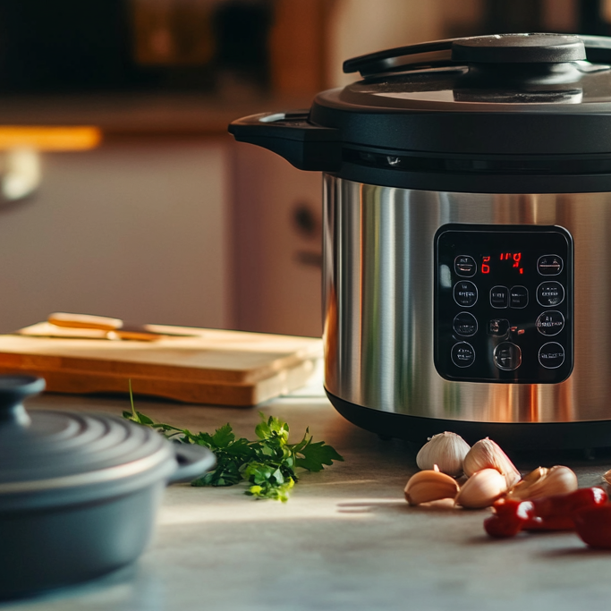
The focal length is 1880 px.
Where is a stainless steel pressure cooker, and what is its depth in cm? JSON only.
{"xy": [532, 237], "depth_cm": 112.6}
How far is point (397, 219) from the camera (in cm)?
114.4
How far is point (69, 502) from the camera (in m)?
0.94
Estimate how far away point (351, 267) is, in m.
1.18
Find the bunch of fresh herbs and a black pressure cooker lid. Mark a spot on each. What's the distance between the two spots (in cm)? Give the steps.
Bunch of fresh herbs: pixel (250, 454), depth ≈ 115.1 cm
Black pressure cooker lid: pixel (530, 117), depth ≈ 110.7 cm
Difference in the image plane ≈ 26.7 cm
Depth difference = 115.1 - 110.7 = 4.4 cm
Straight-line distance = √(difference in the image plane² + depth difference²) = √(26.7² + 4.4²) = 27.1 cm
